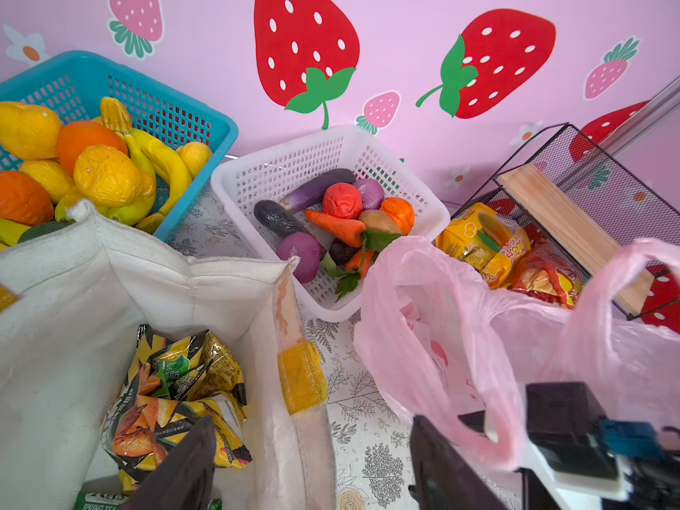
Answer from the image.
What's the depth of the surface at x=487, y=103 in this frame?
A) 57.8 cm
B) 86.1 cm
=> A
For this image, determine the depth of the surface at x=524, y=199.
A) 26.8 cm
B) 13.4 cm
C) 53.7 cm
D) 107.5 cm
=> C
Distance of the surface at x=346, y=382 from the lens?
A) 20.9 cm
B) 40.4 cm
C) 78.2 cm
=> B
The surface at x=220, y=488 is how far from the camera?
A) 15.3 cm
B) 27.5 cm
C) 8.5 cm
=> B
